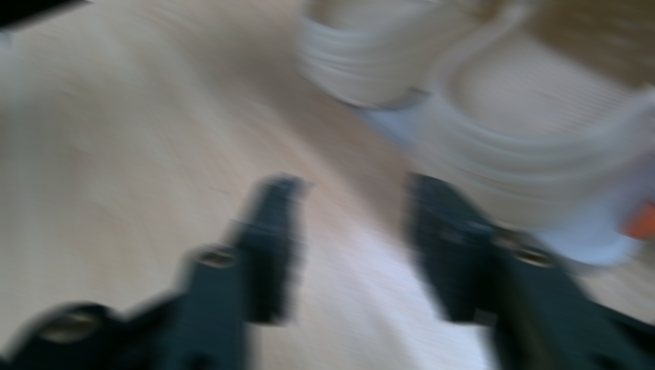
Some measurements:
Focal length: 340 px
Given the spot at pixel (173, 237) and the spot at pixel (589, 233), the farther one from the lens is the spot at pixel (173, 237).
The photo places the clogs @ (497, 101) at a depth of 16.5cm.
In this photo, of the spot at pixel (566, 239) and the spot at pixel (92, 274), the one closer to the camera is the spot at pixel (566, 239).
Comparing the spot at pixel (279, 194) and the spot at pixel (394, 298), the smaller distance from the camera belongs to the spot at pixel (279, 194).
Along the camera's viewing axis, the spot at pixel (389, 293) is 16.1cm out.
